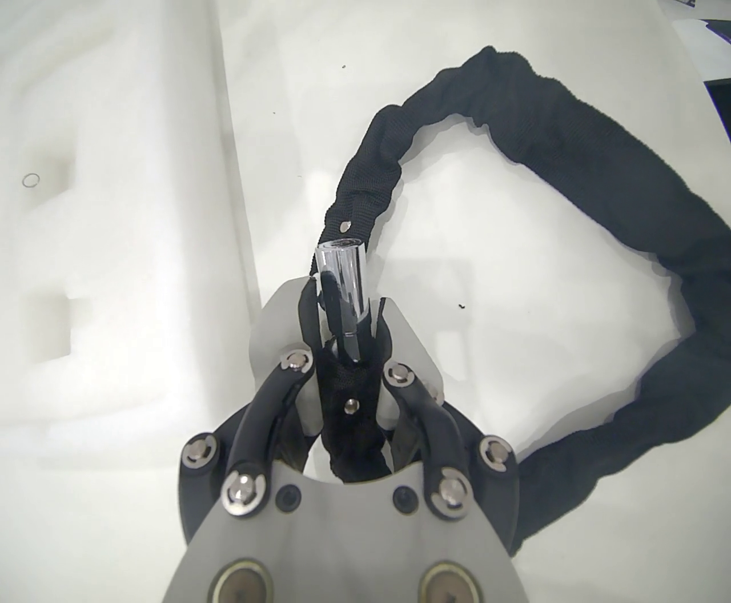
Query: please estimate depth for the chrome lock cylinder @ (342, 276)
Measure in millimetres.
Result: About 100 mm from the camera.
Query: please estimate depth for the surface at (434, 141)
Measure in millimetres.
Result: About 137 mm from the camera.
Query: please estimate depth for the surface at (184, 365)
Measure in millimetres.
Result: About 106 mm from the camera.
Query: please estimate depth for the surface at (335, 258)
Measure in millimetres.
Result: About 99 mm from the camera.
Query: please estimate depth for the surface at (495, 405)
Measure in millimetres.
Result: About 124 mm from the camera.
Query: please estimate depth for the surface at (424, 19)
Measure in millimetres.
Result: About 142 mm from the camera.
